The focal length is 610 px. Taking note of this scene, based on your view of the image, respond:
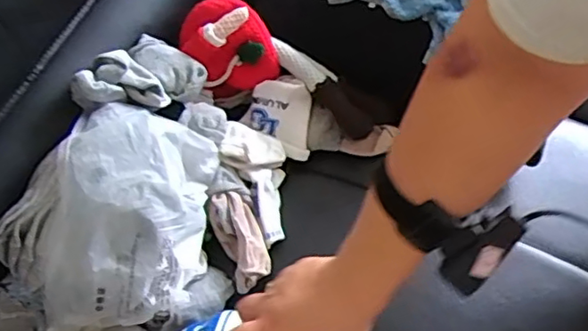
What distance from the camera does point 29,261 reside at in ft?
1.839

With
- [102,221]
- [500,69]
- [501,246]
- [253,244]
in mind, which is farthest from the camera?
[253,244]

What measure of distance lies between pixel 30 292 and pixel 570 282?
55.1cm

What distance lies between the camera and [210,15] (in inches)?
27.48

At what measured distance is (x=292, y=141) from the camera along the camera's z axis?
712 mm

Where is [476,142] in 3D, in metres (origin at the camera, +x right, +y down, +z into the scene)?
(0.110, -0.014, 0.368)

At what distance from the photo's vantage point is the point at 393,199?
0.416m

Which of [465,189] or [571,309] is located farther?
[571,309]

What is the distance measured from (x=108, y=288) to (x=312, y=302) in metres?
0.200

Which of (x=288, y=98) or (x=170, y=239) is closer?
(x=170, y=239)

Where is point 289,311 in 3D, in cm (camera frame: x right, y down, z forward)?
(-0.4, 11.3, 47.0)

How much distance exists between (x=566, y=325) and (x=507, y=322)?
0.211 ft

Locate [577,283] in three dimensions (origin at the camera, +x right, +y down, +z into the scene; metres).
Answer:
(0.307, 0.128, 0.660)

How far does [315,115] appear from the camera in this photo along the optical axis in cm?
71.8

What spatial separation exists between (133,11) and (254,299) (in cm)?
39.0

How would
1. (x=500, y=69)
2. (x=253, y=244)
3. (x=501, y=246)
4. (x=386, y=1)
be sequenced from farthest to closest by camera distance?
(x=386, y=1) > (x=253, y=244) > (x=501, y=246) > (x=500, y=69)

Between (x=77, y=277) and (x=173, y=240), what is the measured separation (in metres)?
0.090

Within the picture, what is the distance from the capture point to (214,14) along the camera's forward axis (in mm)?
698

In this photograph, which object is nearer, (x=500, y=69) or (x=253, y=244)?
(x=500, y=69)

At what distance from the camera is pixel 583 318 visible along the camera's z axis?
644 millimetres

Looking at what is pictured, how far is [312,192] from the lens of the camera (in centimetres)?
69.7

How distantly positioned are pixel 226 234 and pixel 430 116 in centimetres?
33.0

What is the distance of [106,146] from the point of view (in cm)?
57.8
